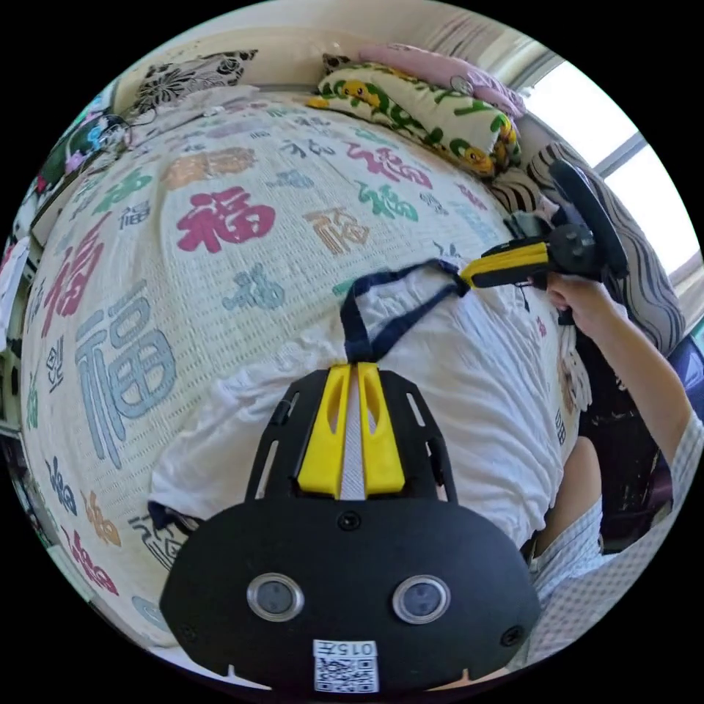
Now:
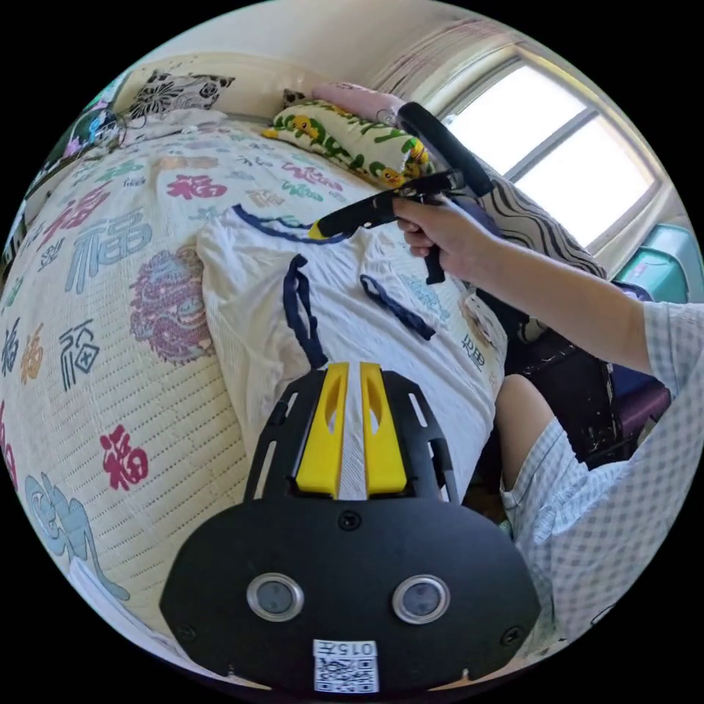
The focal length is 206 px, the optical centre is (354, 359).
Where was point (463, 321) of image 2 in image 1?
[558, 388]
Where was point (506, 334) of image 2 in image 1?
[591, 397]
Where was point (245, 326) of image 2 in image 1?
hidden
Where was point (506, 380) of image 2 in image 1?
[577, 443]
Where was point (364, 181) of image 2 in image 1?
[444, 161]
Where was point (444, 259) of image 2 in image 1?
moved
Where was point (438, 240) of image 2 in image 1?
moved
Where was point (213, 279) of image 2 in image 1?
hidden
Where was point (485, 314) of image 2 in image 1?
[578, 373]
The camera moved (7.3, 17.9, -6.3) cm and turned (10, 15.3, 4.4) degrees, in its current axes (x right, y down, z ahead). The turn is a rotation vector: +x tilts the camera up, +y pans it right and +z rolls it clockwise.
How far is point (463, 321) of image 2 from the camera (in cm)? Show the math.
Match in image 1: (558, 388)
Lens distortion: too large to triangulate
Depth by eye: about 44.4 cm
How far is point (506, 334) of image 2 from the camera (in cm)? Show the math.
Match in image 1: (591, 397)
Lens distortion: too large to triangulate
Depth by eye: about 46.4 cm
